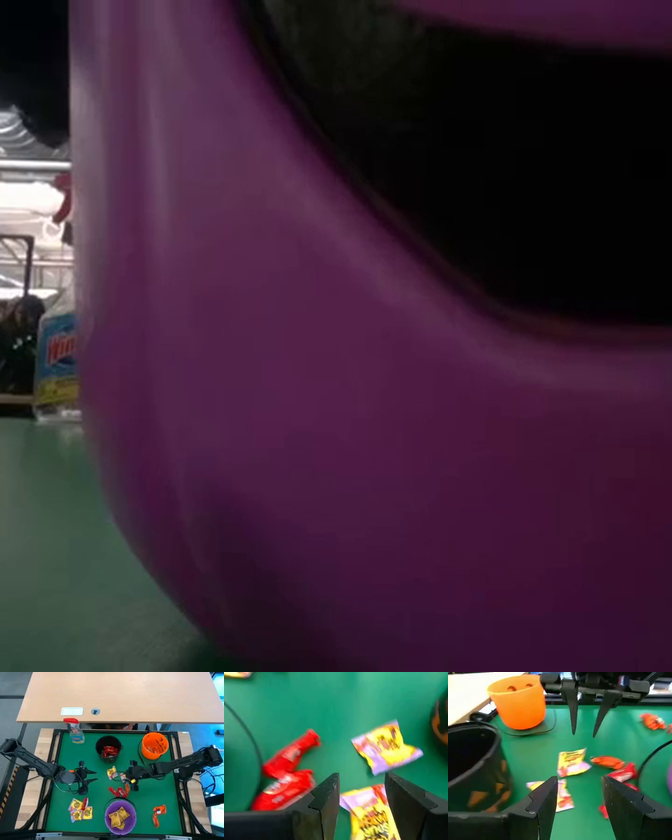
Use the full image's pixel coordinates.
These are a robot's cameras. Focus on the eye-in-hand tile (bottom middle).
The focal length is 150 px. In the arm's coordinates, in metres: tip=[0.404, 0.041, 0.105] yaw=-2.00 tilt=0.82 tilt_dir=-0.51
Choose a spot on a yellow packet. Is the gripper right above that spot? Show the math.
Yellow packet: pixel (373, 815)
Where the gripper would land: (349, 801)
Offset right in the image ≈ 0.028 m
Offset up in the image ≈ -0.016 m
Image right, in the arm's axes = (cos(yaw), sin(yaw)) = (cos(-2.00), sin(-2.00)) = (-0.416, -0.909)
Image up, in the arm's axes = (-sin(yaw), cos(yaw)) = (0.909, -0.416)
Move = offset right × image right + offset up × image up = 0.028 × (-0.416, -0.909) + (-0.016) × (0.909, -0.416) = (-0.026, -0.019) m
Target = tip + move = (0.404, 0.041) + (-0.026, -0.019) = (0.378, 0.022) m
Length of the move = √((-0.026)² + (-0.019)²) = 0.032 m
Lined up (within 0.02 m)? 0.032 ≥ 0.02, so no
